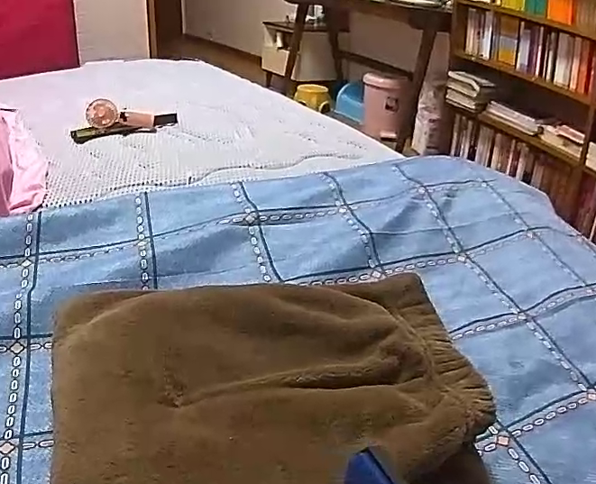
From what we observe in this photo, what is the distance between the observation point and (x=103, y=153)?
55.08 inches

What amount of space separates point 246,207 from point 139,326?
0.32m

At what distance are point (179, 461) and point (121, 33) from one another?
3.77 meters

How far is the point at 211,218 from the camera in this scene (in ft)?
2.16

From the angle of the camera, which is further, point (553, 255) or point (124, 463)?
point (553, 255)

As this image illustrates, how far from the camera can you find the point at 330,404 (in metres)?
0.36

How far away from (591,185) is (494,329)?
1.84 metres

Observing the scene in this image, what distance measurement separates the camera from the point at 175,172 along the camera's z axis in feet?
4.26

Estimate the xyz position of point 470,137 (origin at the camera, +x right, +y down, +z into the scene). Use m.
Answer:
(0.867, -0.512, 2.621)

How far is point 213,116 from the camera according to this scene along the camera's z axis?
1753 mm

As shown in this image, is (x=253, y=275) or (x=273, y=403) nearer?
(x=273, y=403)

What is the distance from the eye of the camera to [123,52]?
358.6 cm

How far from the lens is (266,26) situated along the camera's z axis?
3.71 meters

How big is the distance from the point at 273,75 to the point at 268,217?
3212 mm

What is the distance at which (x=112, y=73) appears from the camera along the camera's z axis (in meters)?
2.33

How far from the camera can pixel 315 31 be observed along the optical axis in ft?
11.44

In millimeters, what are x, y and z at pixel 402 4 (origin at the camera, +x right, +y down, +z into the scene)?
(562, -1123, 2486)

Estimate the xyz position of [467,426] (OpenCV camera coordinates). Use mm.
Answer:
(117, 114, 340)

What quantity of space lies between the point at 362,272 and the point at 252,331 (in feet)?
0.80

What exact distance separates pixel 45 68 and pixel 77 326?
317.5 cm

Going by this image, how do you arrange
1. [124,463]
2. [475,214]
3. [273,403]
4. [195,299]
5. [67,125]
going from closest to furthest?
[124,463]
[273,403]
[195,299]
[475,214]
[67,125]

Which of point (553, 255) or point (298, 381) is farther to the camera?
point (553, 255)

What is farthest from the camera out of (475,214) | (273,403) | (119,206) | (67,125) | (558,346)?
(67,125)
